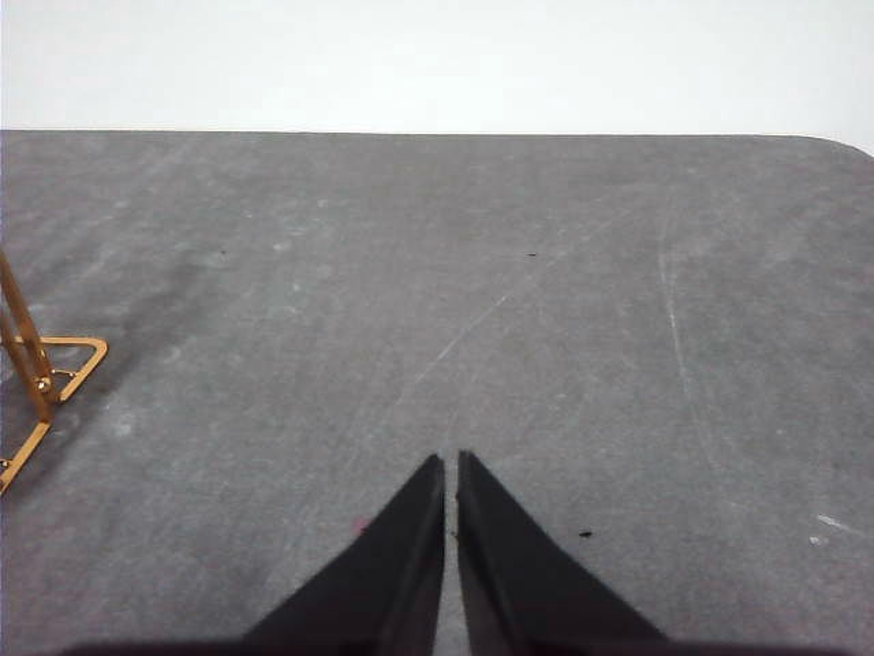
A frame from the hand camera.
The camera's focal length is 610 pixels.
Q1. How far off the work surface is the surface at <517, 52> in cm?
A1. 6.2 centimetres

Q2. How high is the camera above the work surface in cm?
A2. 25.1 centimetres

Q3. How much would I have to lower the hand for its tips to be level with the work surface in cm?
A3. 15.0 centimetres

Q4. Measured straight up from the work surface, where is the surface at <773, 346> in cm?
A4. 0.0 centimetres

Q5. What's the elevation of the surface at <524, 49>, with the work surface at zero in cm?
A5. 6.4 centimetres

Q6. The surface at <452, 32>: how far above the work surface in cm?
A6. 8.2 centimetres

